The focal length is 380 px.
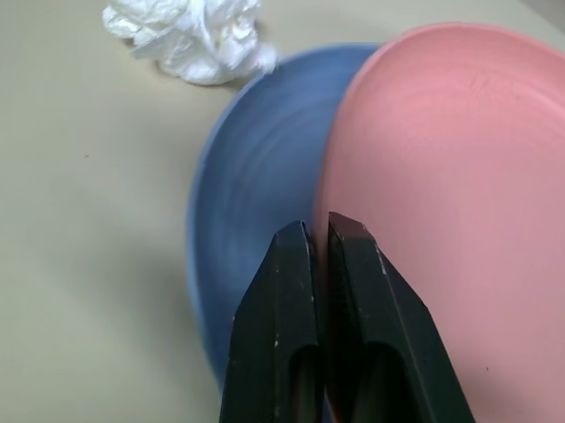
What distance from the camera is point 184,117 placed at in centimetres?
16.2

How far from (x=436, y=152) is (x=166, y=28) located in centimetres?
12.3

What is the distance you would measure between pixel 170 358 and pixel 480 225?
0.397 feet

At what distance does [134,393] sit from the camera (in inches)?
4.49

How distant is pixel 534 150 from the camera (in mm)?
170

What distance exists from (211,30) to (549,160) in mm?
163

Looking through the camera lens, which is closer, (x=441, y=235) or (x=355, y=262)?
(x=355, y=262)

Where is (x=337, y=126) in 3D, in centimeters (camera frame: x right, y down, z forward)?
(1.5, -2.3, 10.4)

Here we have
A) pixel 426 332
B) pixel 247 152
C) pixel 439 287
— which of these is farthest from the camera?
pixel 247 152

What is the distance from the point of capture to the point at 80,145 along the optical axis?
14.4 cm

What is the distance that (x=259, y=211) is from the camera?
14.8cm

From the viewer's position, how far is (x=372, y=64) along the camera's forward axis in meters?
0.11

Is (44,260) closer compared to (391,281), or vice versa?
(391,281)

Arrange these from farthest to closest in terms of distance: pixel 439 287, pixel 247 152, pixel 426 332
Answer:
pixel 247 152, pixel 439 287, pixel 426 332

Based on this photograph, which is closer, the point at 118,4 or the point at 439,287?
the point at 439,287

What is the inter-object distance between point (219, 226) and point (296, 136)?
57 millimetres

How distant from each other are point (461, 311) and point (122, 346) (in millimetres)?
108

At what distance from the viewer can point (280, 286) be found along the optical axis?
6.7 cm

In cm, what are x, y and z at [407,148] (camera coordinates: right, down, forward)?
(4.5, -2.3, 13.8)

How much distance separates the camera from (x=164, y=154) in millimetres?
151

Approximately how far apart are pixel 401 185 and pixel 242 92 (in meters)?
0.08

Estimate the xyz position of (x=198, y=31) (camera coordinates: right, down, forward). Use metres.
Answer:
(-0.036, -0.078, 0.160)

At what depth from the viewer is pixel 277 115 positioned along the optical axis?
0.17 m
